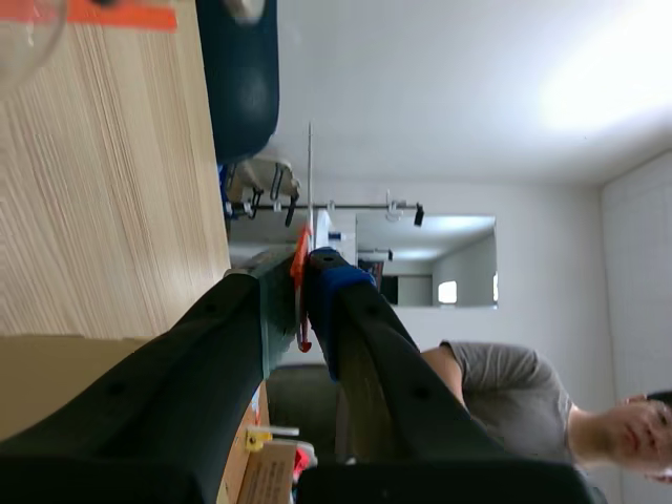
(1) Quick one: depth of the spot at pixel (355, 135)?
Solution: 2.06 m.
(2) Kindly provide the distance between the spot at pixel (648, 366) and the spot at pixel (399, 175).
Solution: 1.75 m.
(3) What's the z-distance of the spot at pixel (408, 263) from the camera?
Solution: 3.09 m.
(4) Distance, the spot at pixel (559, 479) to the spot at pixel (491, 255)?
Solution: 2.78 m.
(5) For the spot at pixel (399, 175) and the spot at pixel (559, 479), which is farther from the camera?
Solution: The spot at pixel (399, 175).
(6) Would you say the spot at pixel (648, 366) is behind the spot at pixel (491, 255), depth-wise, from the camera's view? Write 1 for yes and 0 for no.
Solution: 0
